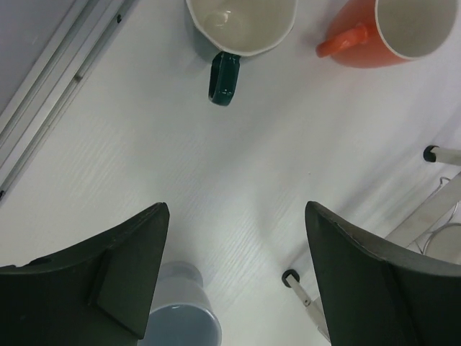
Question: How far forward, along the gripper's axis, is the mug @ column 372, row 32 from the tips of the jaws? No need to be exact.
Answer: 17cm

Question: Is the target, the white cup @ column 183, row 320, left or right of where the fingers are?
Answer: left

Question: So is the mug @ column 372, row 32 left of the fingers, or right of them?
Answer: right

